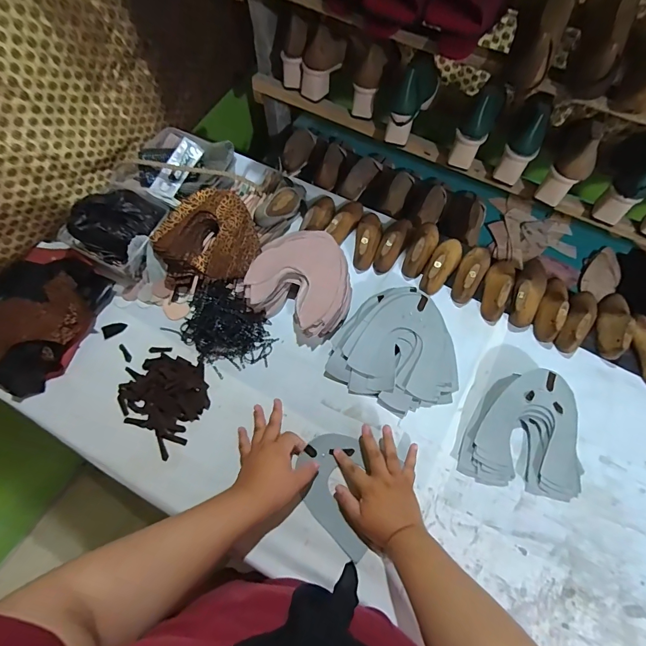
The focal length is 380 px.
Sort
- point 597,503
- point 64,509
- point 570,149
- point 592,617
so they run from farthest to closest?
point 64,509, point 570,149, point 597,503, point 592,617

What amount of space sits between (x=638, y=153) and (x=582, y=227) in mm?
399

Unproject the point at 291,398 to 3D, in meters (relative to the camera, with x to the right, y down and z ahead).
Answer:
(-0.055, 0.131, 0.657)

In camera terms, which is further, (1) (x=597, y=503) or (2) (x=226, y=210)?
(2) (x=226, y=210)

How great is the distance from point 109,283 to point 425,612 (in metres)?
0.717

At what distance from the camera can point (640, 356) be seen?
678 millimetres

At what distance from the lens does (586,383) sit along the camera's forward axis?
0.671m

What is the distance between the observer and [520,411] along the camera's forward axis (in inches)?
24.16

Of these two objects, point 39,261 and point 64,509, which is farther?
point 64,509

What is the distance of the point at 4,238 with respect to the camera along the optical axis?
0.706 meters

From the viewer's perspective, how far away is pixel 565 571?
21.54 inches

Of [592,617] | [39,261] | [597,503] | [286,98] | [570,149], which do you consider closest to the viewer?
[592,617]

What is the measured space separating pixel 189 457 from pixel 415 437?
1.218 feet

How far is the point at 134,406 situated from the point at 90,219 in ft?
1.149

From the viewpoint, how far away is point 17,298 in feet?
2.356

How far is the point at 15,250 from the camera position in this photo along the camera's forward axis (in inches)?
29.45

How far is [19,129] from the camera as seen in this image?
64.6cm

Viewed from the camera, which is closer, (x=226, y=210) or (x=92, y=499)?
(x=226, y=210)

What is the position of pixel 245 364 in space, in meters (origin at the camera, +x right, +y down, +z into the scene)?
(-0.140, 0.075, 0.682)

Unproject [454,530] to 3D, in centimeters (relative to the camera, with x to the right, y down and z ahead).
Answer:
(19.7, 31.2, 56.9)

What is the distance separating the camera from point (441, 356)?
656 mm

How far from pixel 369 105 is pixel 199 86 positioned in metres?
0.493

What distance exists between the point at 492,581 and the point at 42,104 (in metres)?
1.051
